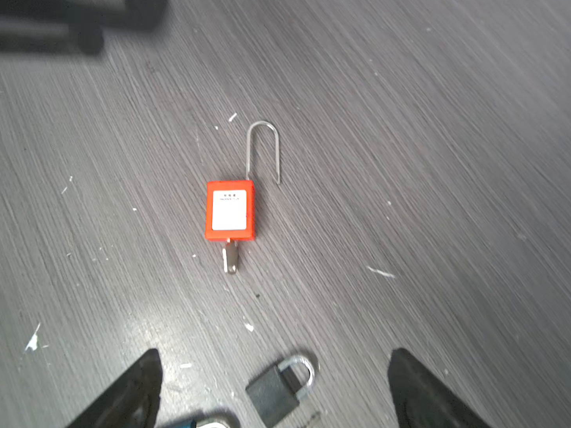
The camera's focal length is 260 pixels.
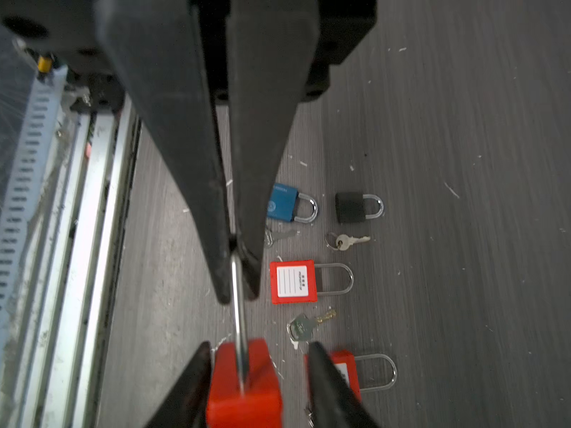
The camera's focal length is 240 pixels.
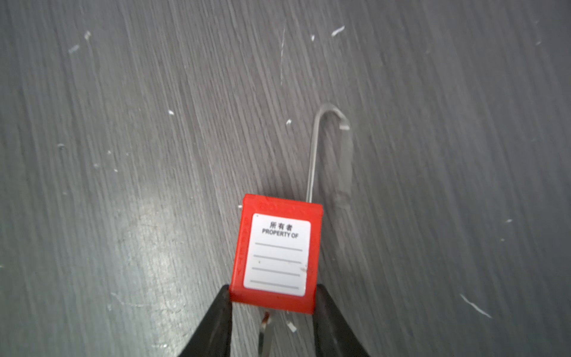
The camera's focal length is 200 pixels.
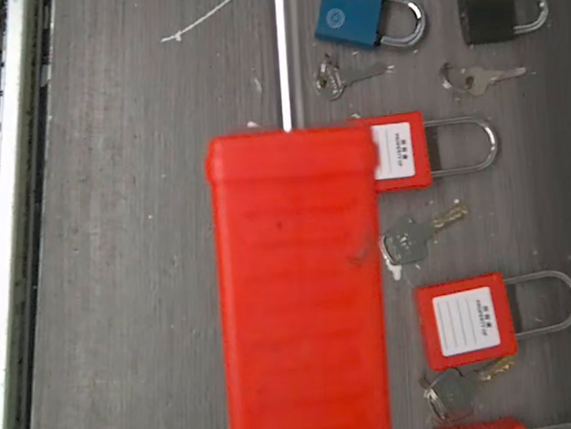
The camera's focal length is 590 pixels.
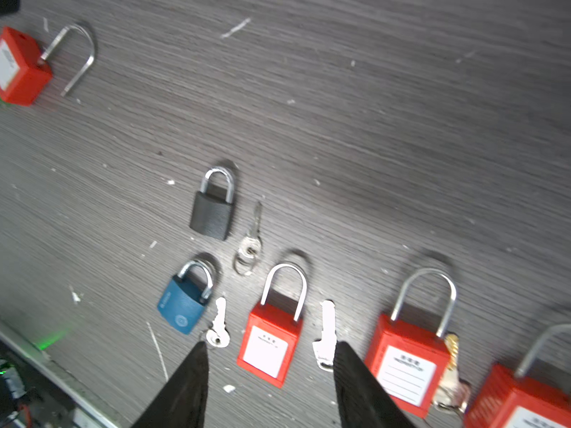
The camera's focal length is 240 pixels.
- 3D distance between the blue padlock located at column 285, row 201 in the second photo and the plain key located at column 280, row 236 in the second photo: 3.7 centimeters.
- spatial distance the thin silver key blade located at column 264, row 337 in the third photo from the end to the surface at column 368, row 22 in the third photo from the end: 19.5 centimeters.
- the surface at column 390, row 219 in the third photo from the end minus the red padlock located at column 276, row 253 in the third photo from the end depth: 3.6 centimeters.
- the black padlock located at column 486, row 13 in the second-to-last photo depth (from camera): 31.9 centimeters.
